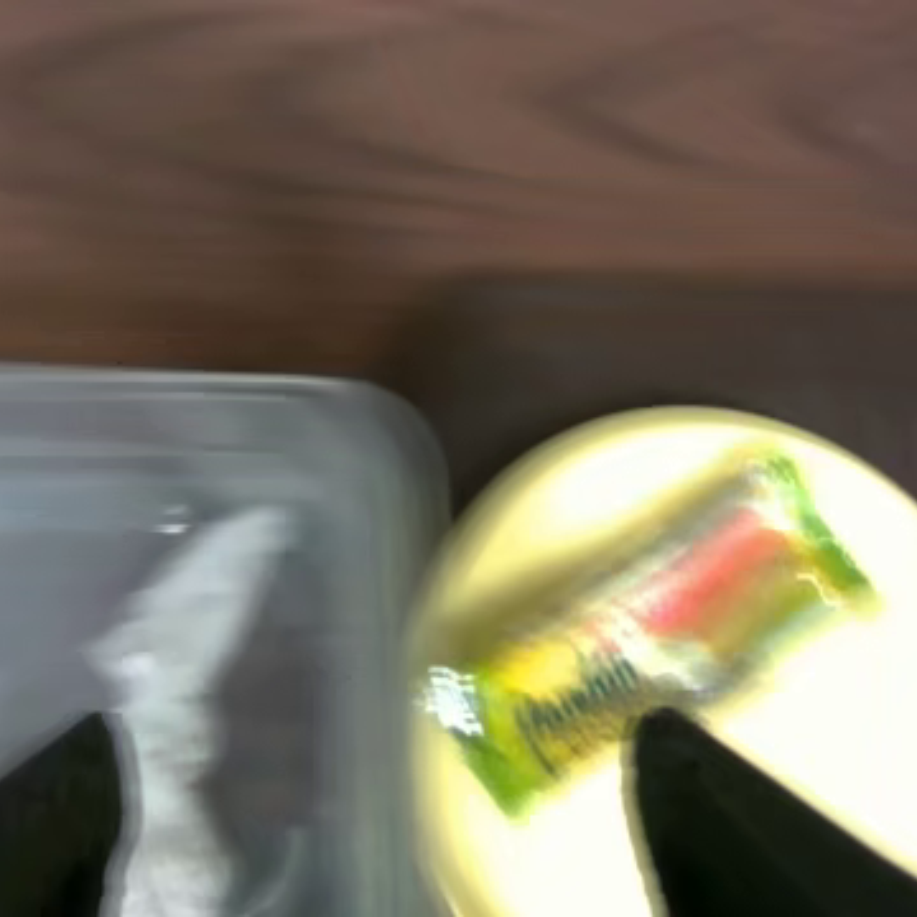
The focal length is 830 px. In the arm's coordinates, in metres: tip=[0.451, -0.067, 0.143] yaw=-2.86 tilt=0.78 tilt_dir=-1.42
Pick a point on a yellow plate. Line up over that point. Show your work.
Yellow plate: at (890, 717)
Where the gripper would land: (300, 738)
Error right in the picture ≈ 0.182 m
Error up in the picture ≈ 0.007 m
Picture right, in the arm's axes = (cos(yaw), sin(yaw)) = (cos(-2.86), sin(-2.86)) = (-0.961, -0.278)
Picture up, in the arm's axes = (-sin(yaw), cos(yaw)) = (0.278, -0.961)
Move = error right · picture right + error up · picture up = 0.182 · (-0.961, -0.278) + 0.007 · (0.278, -0.961) = (-0.173, -0.057) m
Target = tip + move = (0.451, -0.067) + (-0.173, -0.057) = (0.278, -0.124) m
Length of the move = √((-0.173)² + (-0.057)²) = 0.182 m
Lined up already (within 0.02 m)? 0.182 ≥ 0.02, so no
